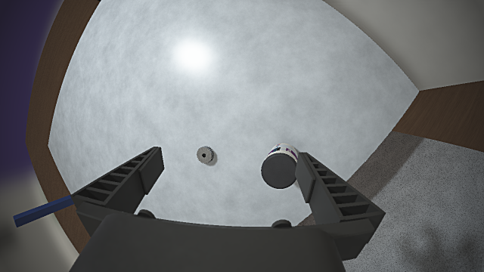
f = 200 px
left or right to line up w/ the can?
Right, no doubt.
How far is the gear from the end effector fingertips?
About 39.5 cm.
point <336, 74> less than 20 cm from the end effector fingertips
No
